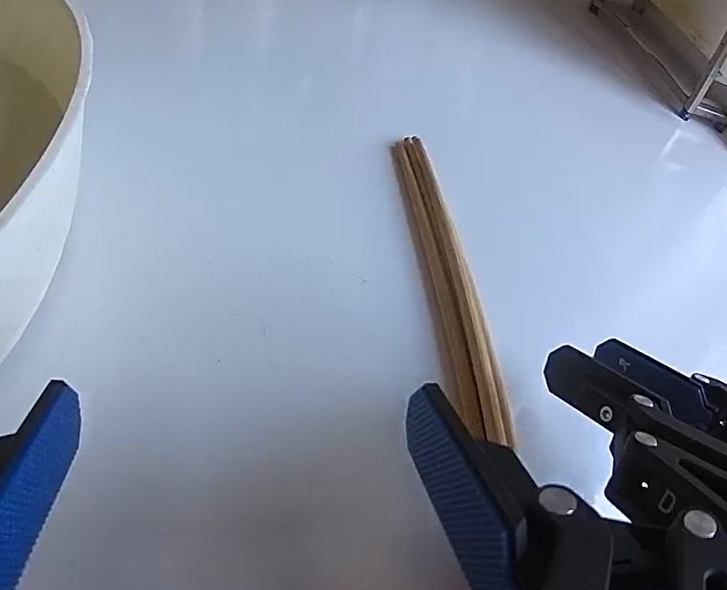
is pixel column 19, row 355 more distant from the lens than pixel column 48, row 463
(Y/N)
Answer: Y
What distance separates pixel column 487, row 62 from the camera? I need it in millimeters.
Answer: about 399mm
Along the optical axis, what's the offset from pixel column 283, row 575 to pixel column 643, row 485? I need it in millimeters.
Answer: about -48mm
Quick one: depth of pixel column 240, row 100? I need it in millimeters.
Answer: about 291mm
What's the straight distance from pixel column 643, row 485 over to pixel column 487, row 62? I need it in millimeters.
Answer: about 365mm
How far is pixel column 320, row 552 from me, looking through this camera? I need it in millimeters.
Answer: about 172mm
